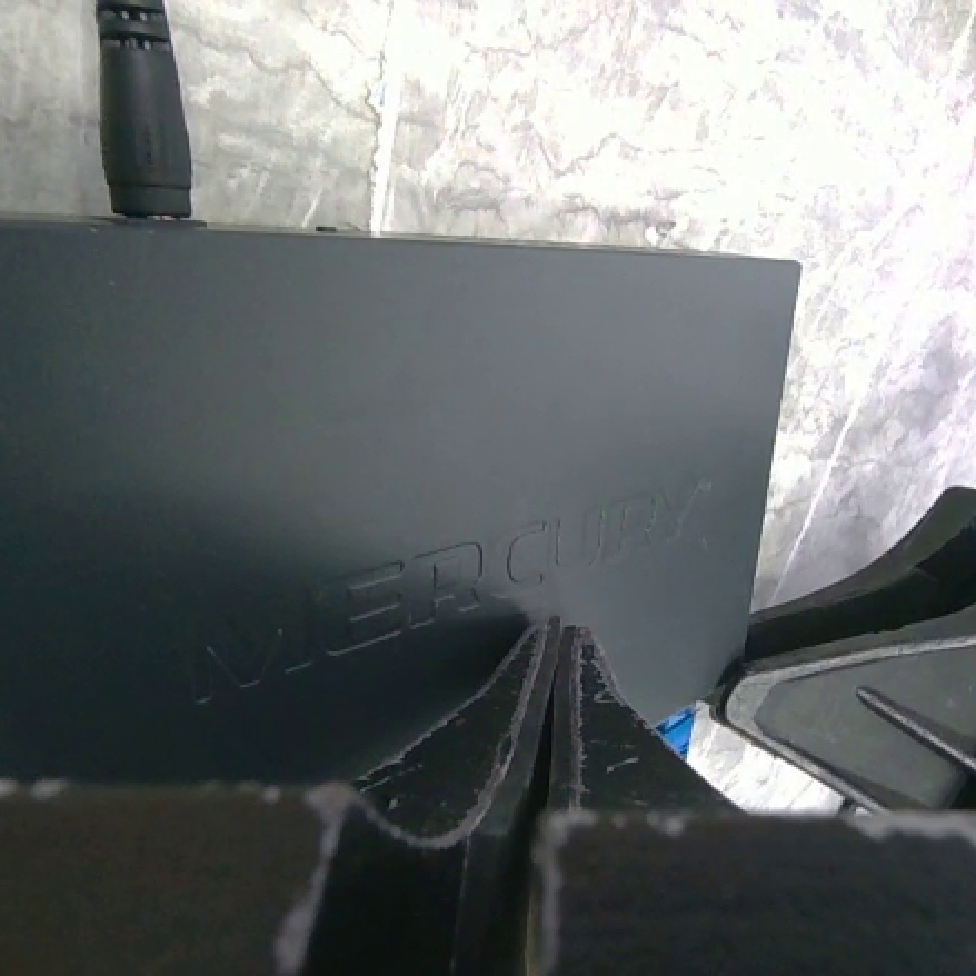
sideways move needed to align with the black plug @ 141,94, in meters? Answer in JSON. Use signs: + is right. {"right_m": -0.048}
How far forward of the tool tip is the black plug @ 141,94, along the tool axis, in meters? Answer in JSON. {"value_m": 0.023}
